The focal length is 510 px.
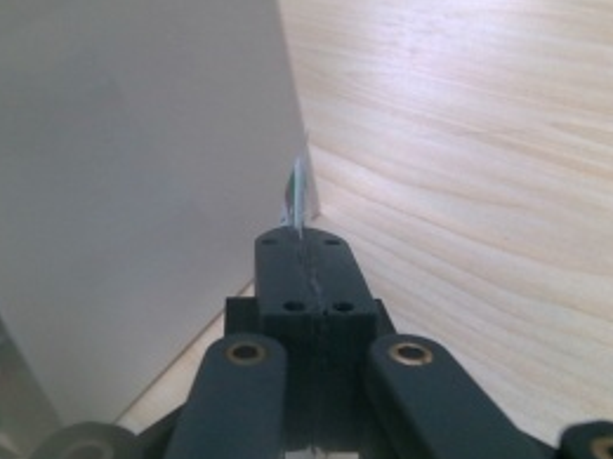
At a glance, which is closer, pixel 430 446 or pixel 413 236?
pixel 430 446

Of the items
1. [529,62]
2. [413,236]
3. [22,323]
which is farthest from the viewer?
[529,62]

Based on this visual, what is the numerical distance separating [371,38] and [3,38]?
9.00 inches

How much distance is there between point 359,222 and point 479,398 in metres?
0.146

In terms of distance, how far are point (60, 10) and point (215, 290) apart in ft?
0.348

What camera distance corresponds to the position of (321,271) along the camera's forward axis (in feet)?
0.313

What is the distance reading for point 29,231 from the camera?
11.3cm

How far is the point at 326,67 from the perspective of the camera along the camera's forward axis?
0.281 meters

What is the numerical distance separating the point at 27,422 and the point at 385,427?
128mm

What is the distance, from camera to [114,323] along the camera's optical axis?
147mm

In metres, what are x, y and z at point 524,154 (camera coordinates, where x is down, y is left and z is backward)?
(-0.030, -0.087, -0.217)

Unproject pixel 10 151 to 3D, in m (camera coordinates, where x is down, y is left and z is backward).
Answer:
(-0.016, 0.062, -0.102)

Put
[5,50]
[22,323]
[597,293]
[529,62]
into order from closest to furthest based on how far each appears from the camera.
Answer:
[5,50], [22,323], [597,293], [529,62]

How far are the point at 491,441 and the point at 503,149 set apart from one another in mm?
183

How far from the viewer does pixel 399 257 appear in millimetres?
194

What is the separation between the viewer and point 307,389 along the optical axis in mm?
82

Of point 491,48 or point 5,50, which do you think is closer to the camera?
point 5,50

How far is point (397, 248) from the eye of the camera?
0.647ft

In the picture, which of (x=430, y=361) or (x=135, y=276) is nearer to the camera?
(x=430, y=361)

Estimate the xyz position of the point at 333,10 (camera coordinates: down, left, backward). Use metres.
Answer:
(-0.133, -0.016, -0.317)

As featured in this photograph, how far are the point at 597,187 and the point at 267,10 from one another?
138 mm

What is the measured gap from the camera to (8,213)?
10.7cm

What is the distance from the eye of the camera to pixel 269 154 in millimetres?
172
